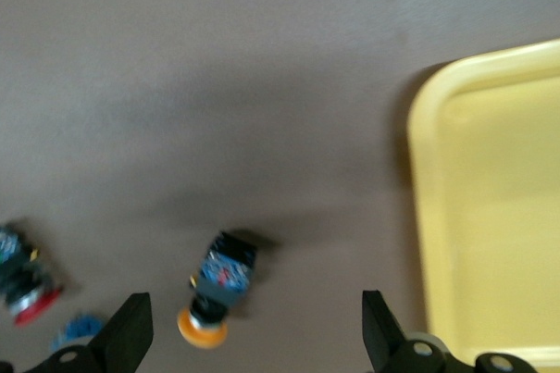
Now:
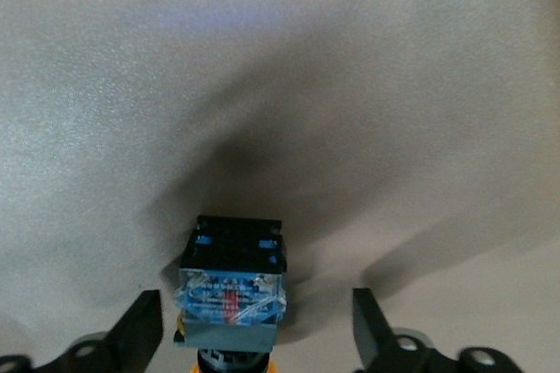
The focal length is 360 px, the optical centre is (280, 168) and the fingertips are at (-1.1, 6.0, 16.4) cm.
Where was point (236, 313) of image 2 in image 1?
[224, 280]
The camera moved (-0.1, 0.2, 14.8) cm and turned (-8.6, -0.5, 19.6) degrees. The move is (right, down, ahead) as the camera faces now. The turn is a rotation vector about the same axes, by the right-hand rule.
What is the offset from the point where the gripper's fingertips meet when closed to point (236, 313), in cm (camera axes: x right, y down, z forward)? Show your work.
Same point in image 1: (224, 280)
Lens distortion: small
With the camera's turn undone = (224, 280) rotated by (8.6, 0.5, -19.6) degrees = (259, 235)
Shift in y = 235 - 313 = -78 px
Pixels from centre = 235 - 168 = 67 px
Depth = (focal length · move down - pixels from centre · move ahead) / shift = (360 · 0.2 - 67 · 14.8) / (-78) = (72 - 991.6) / (-78) = -919.6 / (-78) = 11.8 cm
Right of the camera = (x - centre x) · depth / focal length = (236 - 280) · 11.8 / 360 = -1.4 cm
Down from the camera = (y - centre y) · depth / focal length = (313 - 168) · 11.8 / 360 = 4.8 cm
Offset = (right, down, depth) - fingertips = (-1.4, 4.8, 11.8) - (-1.1, 6.0, 16.4) = (-0.3, -1.2, -4.6) cm
Is that point where the fingertips would close? maybe
